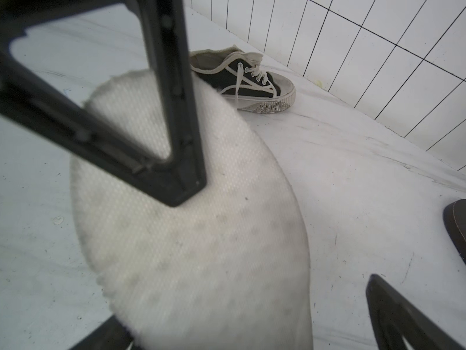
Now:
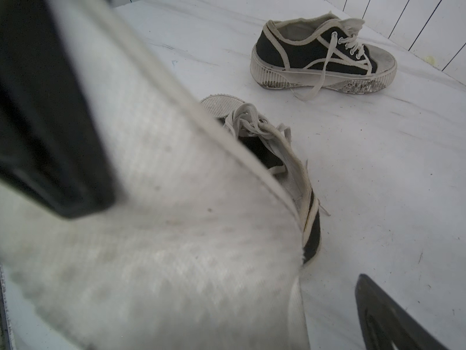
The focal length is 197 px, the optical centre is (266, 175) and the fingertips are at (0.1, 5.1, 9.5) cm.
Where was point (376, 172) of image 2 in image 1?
[293, 177]
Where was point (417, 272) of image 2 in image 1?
[335, 253]
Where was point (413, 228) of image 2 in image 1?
[327, 218]
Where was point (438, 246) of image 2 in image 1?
[346, 228]
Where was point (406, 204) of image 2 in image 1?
[319, 199]
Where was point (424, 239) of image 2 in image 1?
[336, 224]
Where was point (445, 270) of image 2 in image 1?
[353, 245]
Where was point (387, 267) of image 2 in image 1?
[314, 256]
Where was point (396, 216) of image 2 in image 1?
[314, 211]
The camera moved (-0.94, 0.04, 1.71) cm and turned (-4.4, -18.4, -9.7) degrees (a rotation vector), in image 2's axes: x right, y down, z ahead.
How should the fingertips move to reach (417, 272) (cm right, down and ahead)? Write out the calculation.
Match in image 1: (335, 253)
Lens distortion: small
With the camera's turn undone = (335, 253) rotated by (4.4, 18.4, 9.7) degrees = (398, 265)
Disparity in x = 398 − 417 = -19 px
Pixels from centre = 398 − 266 = 132 px
Depth = (focal length × move right − pixels from centre × move ahead) ÷ disparity = (197 × (-0.94) − 132 × 1.71) ÷ (-19) = (-185.18 − 225.72) ÷ (-19) = -410.9 ÷ (-19) = 21.6 cm
Right of the camera ≈ 16.7 cm
Down from the camera ≈ 10.0 cm
From the fingertips = (right, down, depth) − fingertips = (16.7, 10.0, 21.6) − (0.1, 5.1, 9.5) = (16.6, 4.9, 12.1) cm
Between the fingers? no
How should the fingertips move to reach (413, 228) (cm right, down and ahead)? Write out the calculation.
Match in image 1: (327, 218)
Lens distortion: small
With the camera's turn undone = (327, 218) rotated by (4.4, 18.4, 9.7) degrees = (396, 225)
Disparity in x = 396 − 413 = -17 px
Pixels from centre = 396 − 266 = 130 px
Depth = (focal length × move right − pixels from centre × move ahead) ÷ disparity = (197 × (-0.94) − 130 × 1.71) ÷ (-17) = (-185.18 − 222.3) ÷ (-17) = -407.48 ÷ (-17) = 24.0 cm
Right of the camera ≈ 18.1 cm
Down from the camera ≈ 6.1 cm
From the fingertips = (right, down, depth) − fingertips = (18.1, 6.1, 24.0) − (0.1, 5.1, 9.5) = (18.0, 1.0, 14.5) cm
Between the fingers? no
